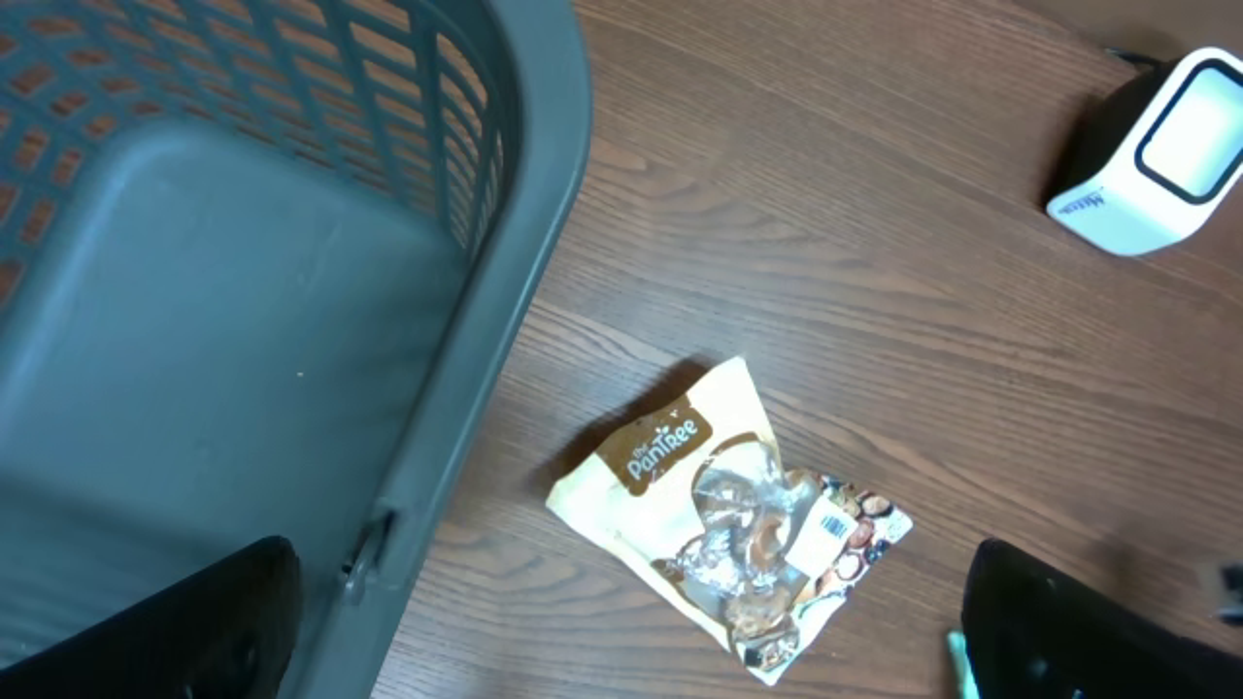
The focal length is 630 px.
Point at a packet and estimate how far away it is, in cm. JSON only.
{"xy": [748, 536], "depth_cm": 41.5}
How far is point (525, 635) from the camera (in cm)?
41.9
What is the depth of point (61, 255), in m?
0.371
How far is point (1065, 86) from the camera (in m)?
0.514
